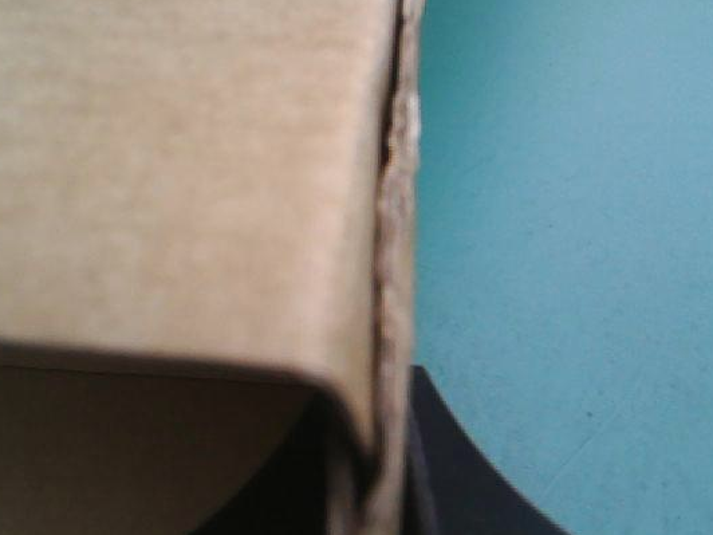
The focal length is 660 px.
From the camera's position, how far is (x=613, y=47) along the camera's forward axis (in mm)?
337

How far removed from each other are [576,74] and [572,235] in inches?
3.87

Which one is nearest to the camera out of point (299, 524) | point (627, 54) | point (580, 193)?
point (299, 524)

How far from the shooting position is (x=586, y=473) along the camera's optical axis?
0.748 feet

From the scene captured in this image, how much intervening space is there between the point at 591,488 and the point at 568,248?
96 mm

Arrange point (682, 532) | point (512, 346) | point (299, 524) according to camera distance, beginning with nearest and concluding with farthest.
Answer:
point (299, 524), point (682, 532), point (512, 346)

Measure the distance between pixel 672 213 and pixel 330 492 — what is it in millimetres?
250

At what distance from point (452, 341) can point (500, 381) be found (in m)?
0.02

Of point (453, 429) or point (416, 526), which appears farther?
point (453, 429)

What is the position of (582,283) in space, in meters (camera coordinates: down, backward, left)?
(0.006, -0.266, -0.091)

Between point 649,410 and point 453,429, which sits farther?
point 649,410

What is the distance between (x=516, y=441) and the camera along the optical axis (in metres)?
0.23

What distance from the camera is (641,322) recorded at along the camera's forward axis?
25.7 centimetres

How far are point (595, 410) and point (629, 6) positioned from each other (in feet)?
0.76

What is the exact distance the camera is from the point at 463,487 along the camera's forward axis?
0.08 meters

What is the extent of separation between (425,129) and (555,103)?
0.214 feet

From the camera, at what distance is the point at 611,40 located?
33.9 cm

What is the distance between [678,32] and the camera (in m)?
0.34

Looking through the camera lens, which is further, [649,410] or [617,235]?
[617,235]

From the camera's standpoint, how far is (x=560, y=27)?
0.35 metres

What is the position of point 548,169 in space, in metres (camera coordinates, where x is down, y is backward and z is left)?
(-0.044, -0.297, -0.087)

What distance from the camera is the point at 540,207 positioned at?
0.29m

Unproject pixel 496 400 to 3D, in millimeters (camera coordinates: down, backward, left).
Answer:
(48, -242, -51)
